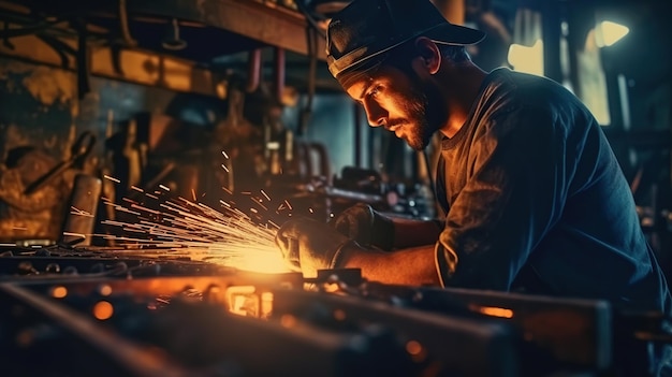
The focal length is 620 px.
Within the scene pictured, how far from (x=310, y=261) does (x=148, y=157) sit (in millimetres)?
2602

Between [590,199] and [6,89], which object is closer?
[590,199]

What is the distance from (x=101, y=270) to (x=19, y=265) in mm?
307

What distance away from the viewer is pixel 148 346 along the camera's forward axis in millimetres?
861

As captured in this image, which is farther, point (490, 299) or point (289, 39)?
point (289, 39)

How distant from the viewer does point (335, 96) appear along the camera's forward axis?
6.20 metres

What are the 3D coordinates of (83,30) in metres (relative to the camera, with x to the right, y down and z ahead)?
(-1.56, -0.97, 3.83)

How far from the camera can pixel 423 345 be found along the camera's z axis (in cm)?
92

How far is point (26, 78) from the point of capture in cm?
390

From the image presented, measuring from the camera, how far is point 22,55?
3.84 meters

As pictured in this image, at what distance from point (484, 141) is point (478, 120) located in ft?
0.76

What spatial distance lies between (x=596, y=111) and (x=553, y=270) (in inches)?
226

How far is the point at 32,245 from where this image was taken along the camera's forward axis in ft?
10.1

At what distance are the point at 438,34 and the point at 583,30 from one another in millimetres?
3988

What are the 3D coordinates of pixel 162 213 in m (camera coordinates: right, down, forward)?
(-1.03, 0.15, 3.70)

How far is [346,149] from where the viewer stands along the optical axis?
6266 millimetres

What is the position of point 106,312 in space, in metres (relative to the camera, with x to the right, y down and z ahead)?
(-0.43, 0.23, 1.16)

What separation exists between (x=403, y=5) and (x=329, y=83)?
3.46 metres

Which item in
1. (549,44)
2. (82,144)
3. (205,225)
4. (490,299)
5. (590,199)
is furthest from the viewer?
(549,44)

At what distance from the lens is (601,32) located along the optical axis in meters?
6.89

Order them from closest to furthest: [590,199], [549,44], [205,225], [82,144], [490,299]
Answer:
[490,299] < [590,199] < [205,225] < [82,144] < [549,44]

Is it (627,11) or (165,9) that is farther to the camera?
(627,11)

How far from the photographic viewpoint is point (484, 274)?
1.71 metres
